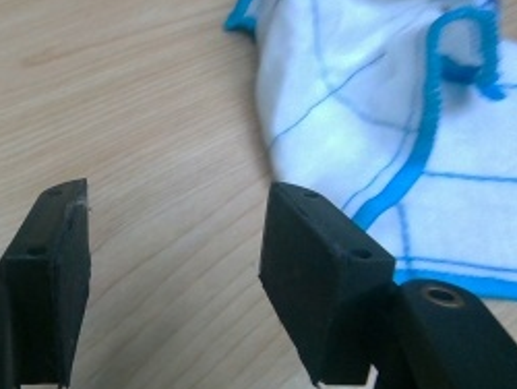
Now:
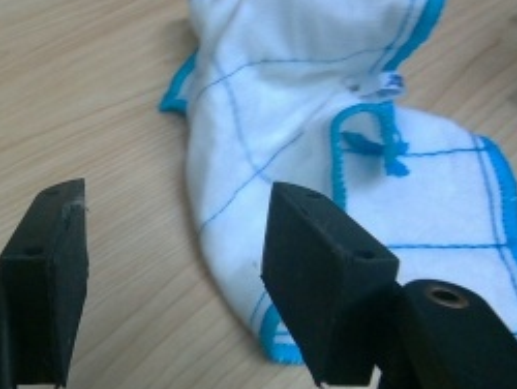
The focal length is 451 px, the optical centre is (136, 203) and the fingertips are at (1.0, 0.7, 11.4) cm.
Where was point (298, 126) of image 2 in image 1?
[380, 46]
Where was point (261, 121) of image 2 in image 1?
[341, 36]
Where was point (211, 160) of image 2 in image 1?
[288, 70]
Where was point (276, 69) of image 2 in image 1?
out of view
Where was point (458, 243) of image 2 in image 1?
out of view
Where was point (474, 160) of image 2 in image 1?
out of view
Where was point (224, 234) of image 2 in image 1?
[298, 149]
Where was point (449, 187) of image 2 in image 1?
out of view
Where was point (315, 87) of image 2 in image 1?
[401, 6]
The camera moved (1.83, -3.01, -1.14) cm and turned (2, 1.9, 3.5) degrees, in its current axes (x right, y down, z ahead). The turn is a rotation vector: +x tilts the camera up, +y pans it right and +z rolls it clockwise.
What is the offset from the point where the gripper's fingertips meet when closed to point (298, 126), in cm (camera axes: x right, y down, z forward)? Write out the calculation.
Match in image 1: (380, 46)
Lens distortion: small
Without the rotation = (380, 46) rotated by (-2, -1.9, -3.5) degrees = (349, 52)
Parallax in y = 52 − 126 = -74 px
Pixels from centre = 52 − 203 = -151 px
Depth = (focal length × move down − pixels from centre × move ahead) / parallax = (451 × (-3.01) − (-151) × (-1.14)) / (-74) = (-1357.51 − 172.14) / (-74) = -1529.65 / (-74) = 20.7 cm
Right of the camera = (x − centre x) × depth / focal length = (298 − 136) × 20.7 / 451 = 7.4 cm
Down from the camera = (y − centre y) × depth / focal length = (126 − 203) × 20.7 / 451 = -3.5 cm
Offset = (right, down, depth) − fingertips = (7.4, -3.5, 20.7) − (1.0, 0.7, 11.4) = (6.4, -4.2, 9.3) cm
Would closing now pinch that exact spot? no
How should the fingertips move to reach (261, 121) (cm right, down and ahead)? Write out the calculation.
Match in image 1: (341, 36)
Lens distortion: small
Without the rotation = (341, 36) rotated by (-2, -1.9, -3.5) degrees = (311, 44)
Parallax in y = 44 − 121 = -77 px
Pixels from centre = 44 − 203 = -159 px
Depth = (focal length × move down − pixels from centre × move ahead) / parallax = (451 × (-3.01) − (-159) × (-1.14)) / (-77) = (-1357.51 − 181.26) / (-77) = -1538.77 / (-77) = 20.0 cm
Right of the camera = (x − centre x) × depth / focal length = (261 − 136) × 20.0 / 451 = 5.5 cm
Down from the camera = (y − centre y) × depth / focal length = (121 − 203) × 20.0 / 451 = -3.6 cm
Offset = (right, down, depth) − fingertips = (5.5, -3.6, 20.0) − (1.0, 0.7, 11.4) = (4.5, -4.3, 8.6) cm
Would closing now pinch that exact spot? no
